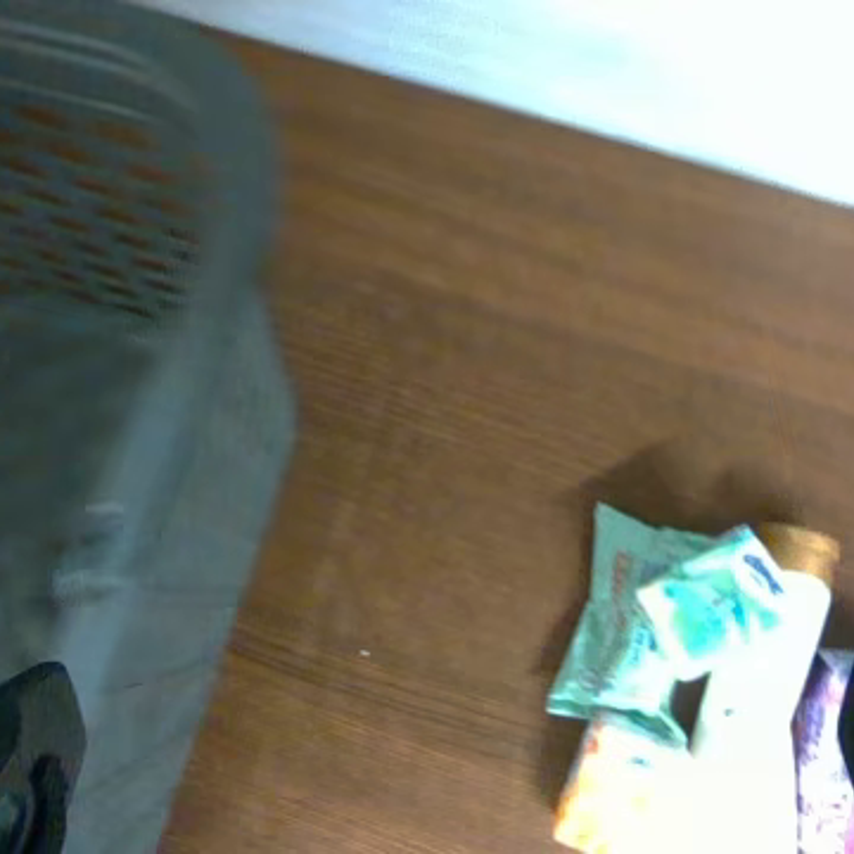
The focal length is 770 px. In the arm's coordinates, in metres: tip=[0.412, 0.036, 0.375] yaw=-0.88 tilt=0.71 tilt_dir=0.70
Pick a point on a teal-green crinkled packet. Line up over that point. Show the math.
Teal-green crinkled packet: pixel (613, 613)
Spot straight below the gripper: (463, 643)
Offset right in the image ≈ 0.086 m
Offset up in the image ≈ 0.018 m
Image right, in the arm's axes = (cos(yaw), sin(yaw)) = (cos(-0.88), sin(-0.88)) = (0.637, -0.771)
Image up, in the arm's axes = (-sin(yaw), cos(yaw)) = (0.771, 0.637)
Move = offset right × image right + offset up × image up = 0.086 × (0.637, -0.771) + 0.018 × (0.771, 0.637) = (0.069, -0.055) m
Goal = tip + move = (0.412, 0.036) + (0.069, -0.055) = (0.481, -0.019) m
Distance to move = √(0.069² + (-0.055)²) = 0.088 m
Lined up before the move (within 0.02 m)? 0.088 ≥ 0.02, so no
